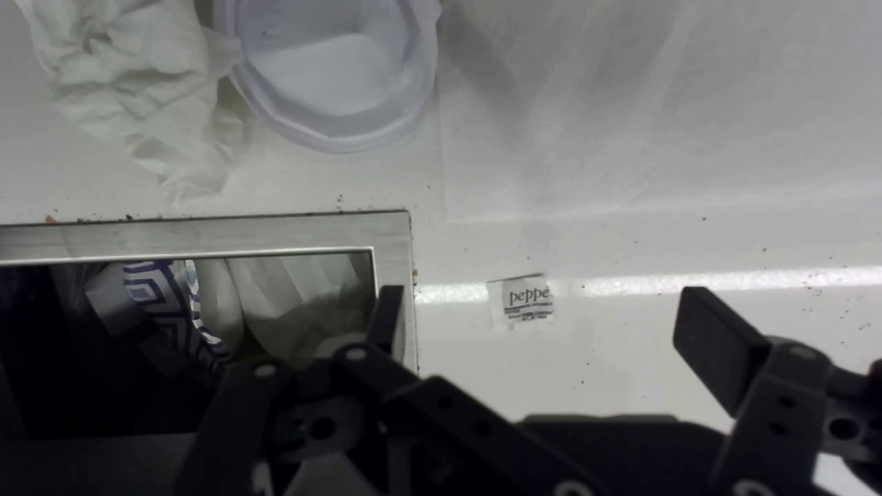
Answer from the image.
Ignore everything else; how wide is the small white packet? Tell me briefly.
It's about 1.1 inches across.
